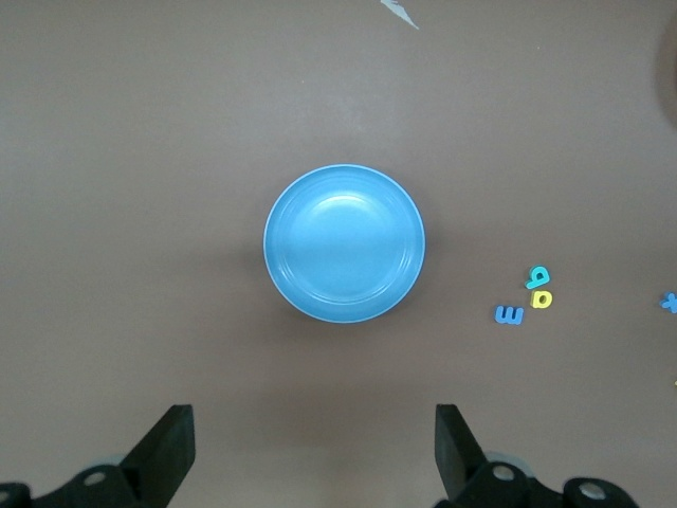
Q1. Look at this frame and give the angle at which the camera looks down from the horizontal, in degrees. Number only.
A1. 79

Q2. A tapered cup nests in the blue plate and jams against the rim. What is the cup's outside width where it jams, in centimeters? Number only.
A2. 18

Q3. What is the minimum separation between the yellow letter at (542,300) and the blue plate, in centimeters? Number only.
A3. 16

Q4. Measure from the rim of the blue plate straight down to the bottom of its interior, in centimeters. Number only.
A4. 2

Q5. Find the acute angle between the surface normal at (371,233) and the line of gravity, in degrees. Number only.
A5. 1

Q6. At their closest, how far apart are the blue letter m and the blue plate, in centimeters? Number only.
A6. 12

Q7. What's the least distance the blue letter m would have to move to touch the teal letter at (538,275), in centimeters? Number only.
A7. 3

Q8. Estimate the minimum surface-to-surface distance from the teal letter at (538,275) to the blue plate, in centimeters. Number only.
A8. 15

